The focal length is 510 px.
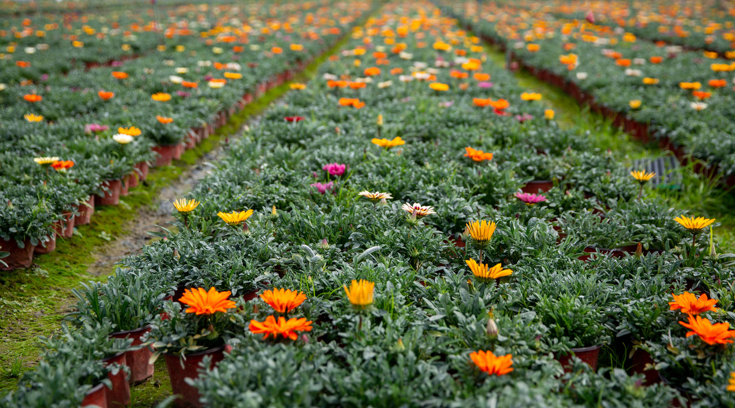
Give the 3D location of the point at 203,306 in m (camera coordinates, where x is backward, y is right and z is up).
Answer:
(-1.78, -0.57, -0.36)

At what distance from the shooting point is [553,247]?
2420mm

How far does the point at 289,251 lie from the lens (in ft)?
8.36

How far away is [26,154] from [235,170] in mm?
1629

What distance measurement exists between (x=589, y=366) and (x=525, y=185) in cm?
184

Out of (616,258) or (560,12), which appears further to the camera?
(560,12)

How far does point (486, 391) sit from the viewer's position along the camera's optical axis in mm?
1554

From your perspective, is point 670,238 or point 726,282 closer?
point 726,282

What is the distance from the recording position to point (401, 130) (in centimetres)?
439

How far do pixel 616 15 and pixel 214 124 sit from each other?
561 inches

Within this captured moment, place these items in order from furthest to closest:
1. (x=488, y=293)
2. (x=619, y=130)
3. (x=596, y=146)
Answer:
(x=619, y=130) → (x=596, y=146) → (x=488, y=293)

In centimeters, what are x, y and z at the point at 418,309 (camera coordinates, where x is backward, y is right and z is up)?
(-199, 20, -41)

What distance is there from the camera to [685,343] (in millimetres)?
1793

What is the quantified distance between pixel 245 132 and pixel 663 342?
142 inches

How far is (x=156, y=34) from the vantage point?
427 inches

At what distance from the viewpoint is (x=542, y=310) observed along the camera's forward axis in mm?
1995

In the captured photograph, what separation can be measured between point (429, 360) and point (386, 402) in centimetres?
29

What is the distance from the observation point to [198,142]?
5.09m

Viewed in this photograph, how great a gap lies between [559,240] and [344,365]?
1462 millimetres

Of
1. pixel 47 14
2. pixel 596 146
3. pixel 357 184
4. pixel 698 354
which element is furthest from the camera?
pixel 47 14

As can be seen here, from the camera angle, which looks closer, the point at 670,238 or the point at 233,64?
the point at 670,238

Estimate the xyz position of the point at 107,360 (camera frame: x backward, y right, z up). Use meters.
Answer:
(-1.81, -0.92, -0.55)

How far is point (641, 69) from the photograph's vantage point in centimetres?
718
